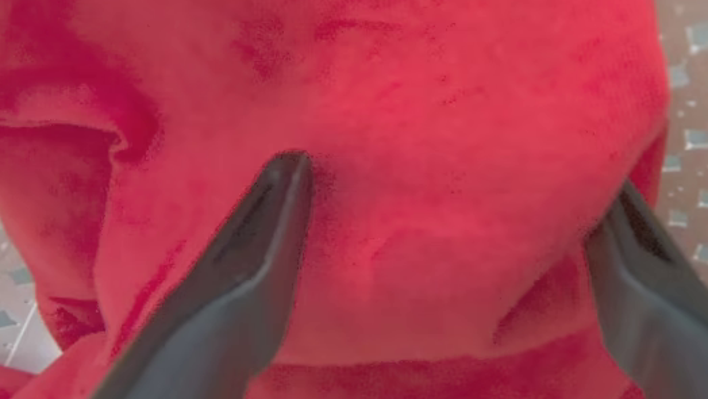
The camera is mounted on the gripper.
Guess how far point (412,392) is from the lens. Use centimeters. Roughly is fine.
11 centimeters
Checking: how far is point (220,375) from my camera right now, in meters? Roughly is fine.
0.07 meters
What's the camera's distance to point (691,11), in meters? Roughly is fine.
0.10 meters
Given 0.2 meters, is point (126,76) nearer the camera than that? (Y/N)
Y
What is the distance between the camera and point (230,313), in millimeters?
77 millimeters
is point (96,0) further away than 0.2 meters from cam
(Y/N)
N
